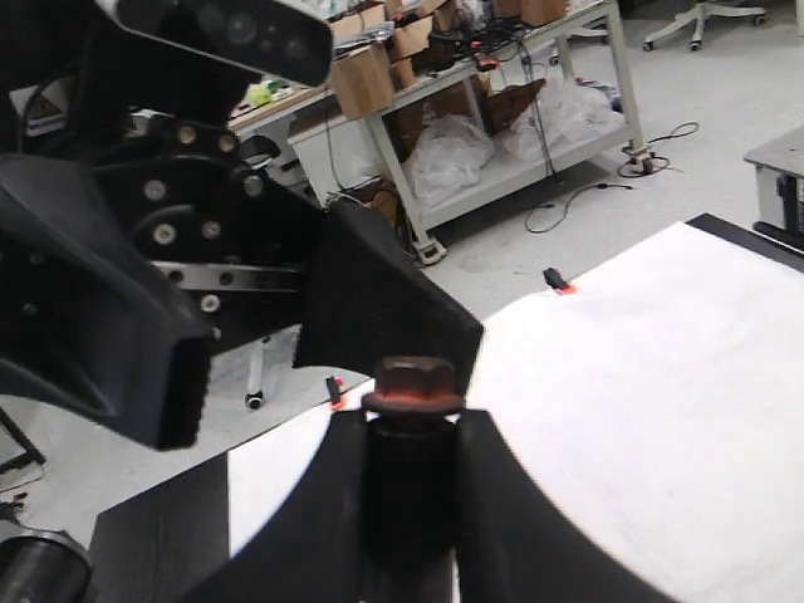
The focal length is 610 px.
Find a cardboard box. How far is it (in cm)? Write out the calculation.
Pixel: (361, 74)
Edge pixels: (353, 52), (375, 111)
Span in pixels = sqrt((375 - 353)^2 + (111 - 52)^2) = 63 px
Actual span ≈ 21.4 cm
Depth = focal length * actual span / span in pixels = 610 * 21.4 / 63 = 207.2 cm
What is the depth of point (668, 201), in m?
2.297
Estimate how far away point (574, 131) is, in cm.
256.1
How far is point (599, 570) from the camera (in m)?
0.068
